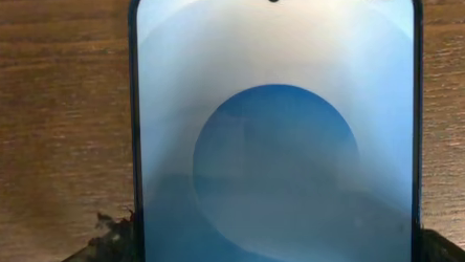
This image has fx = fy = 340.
hand lined up w/ the phone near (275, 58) to within 0.91 inches?
No.
What's the distance to the phone from the camera position?
Around 3.4 inches.
